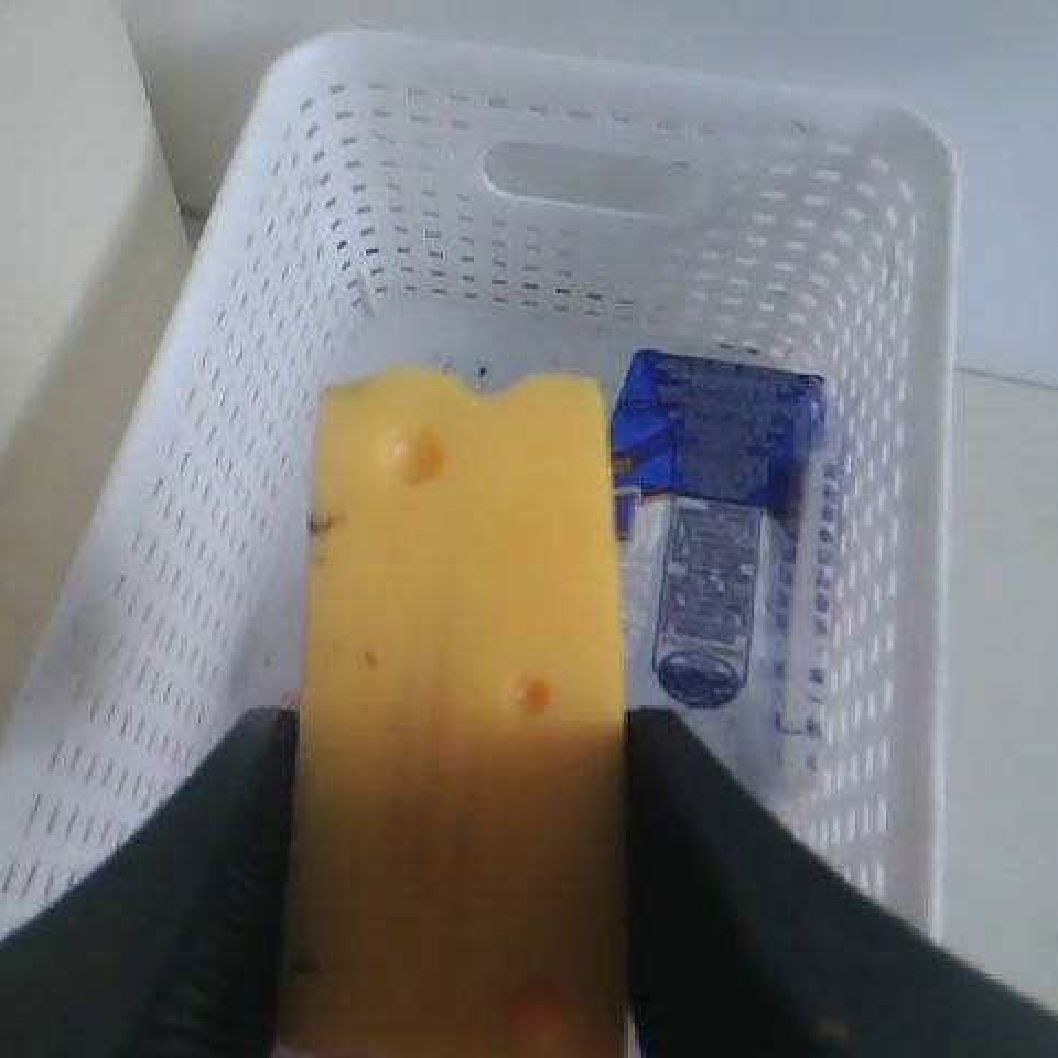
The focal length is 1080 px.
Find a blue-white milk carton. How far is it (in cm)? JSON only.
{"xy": [719, 532], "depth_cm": 22.5}
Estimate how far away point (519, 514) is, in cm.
11.0
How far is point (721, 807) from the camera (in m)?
0.093
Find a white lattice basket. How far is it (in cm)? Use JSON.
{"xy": [415, 133], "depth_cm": 25.8}
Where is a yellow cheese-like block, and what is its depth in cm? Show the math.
Location: (457, 664)
Opposite edges: (300, 713), (622, 713)
Span in the image = 622 - 300 = 322 px
True span ~ 3.0 cm
Depth = focal length * true span / span in the image = 1080 * 3.0 / 322 = 10.1 cm
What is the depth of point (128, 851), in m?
0.086
